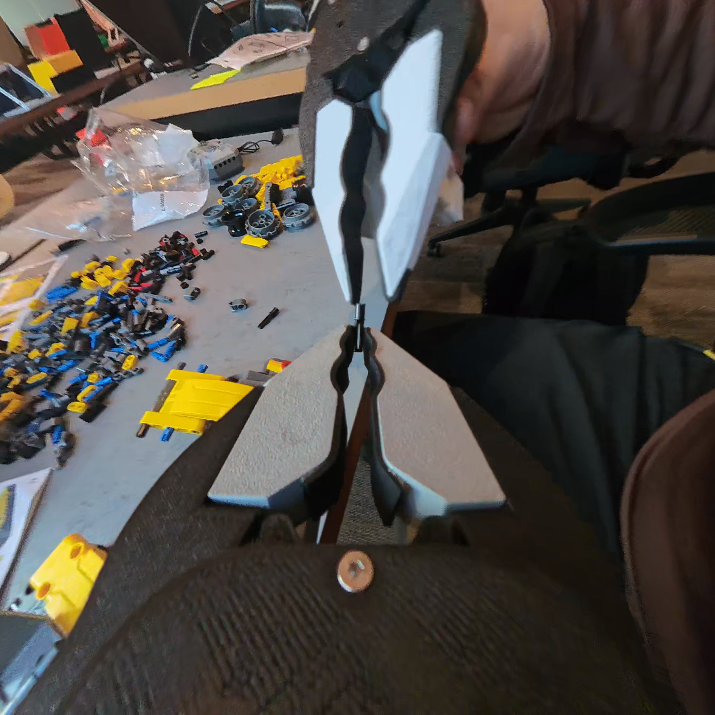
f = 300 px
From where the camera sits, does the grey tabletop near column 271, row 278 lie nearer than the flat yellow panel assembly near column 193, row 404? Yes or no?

no

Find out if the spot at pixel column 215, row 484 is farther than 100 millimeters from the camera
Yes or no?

no

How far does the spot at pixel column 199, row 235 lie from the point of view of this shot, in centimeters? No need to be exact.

39

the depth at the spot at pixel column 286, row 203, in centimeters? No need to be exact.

37

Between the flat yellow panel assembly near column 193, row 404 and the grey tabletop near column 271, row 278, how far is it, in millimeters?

162

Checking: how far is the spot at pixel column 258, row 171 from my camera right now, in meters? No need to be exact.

0.49

